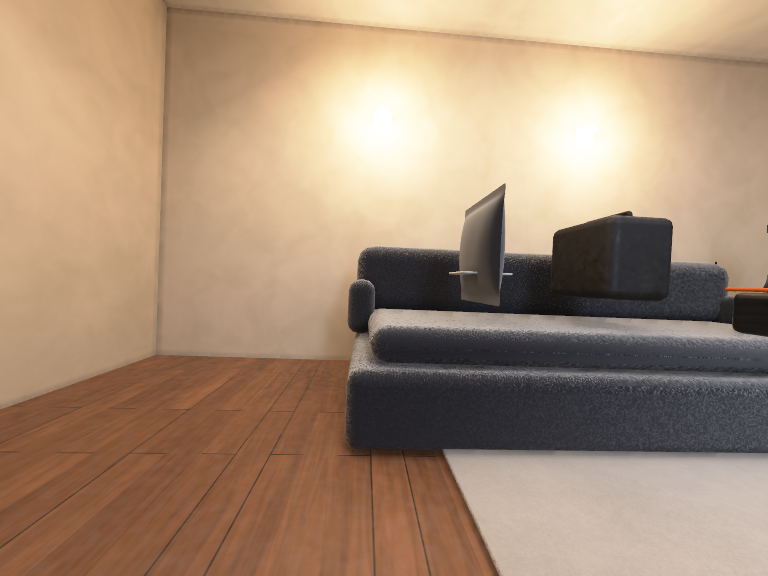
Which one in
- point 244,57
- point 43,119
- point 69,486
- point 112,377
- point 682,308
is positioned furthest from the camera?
point 244,57

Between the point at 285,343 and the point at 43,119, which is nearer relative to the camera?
the point at 43,119

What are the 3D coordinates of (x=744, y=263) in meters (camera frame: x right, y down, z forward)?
(3.335, -0.227, 2.948)

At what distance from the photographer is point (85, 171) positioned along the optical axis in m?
1.920

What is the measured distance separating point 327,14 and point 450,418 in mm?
3143

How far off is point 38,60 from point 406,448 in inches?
102.69

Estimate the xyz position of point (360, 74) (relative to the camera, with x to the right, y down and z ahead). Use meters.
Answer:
(-0.199, -1.811, 2.704)

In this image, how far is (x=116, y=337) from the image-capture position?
2.218 metres

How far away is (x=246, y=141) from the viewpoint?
265.9 cm

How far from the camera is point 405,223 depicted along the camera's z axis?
275.2 centimetres

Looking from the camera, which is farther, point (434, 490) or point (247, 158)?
point (247, 158)

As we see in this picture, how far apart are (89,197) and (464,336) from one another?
92.83 inches

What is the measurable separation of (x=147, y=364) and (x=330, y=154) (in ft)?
7.108

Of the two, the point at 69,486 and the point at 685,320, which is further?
the point at 685,320

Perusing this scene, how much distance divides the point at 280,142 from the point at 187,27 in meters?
1.179

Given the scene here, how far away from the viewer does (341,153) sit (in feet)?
8.883

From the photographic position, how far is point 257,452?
124.6 centimetres

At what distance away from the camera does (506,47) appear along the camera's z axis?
9.101 ft

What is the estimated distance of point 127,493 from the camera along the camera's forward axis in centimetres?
98.4

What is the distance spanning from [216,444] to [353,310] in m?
1.059

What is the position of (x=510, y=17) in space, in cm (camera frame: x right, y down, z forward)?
(101.3, -216.6, 255.2)

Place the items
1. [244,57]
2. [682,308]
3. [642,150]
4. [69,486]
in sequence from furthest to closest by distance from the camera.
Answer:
[642,150]
[244,57]
[682,308]
[69,486]

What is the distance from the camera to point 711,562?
800 millimetres
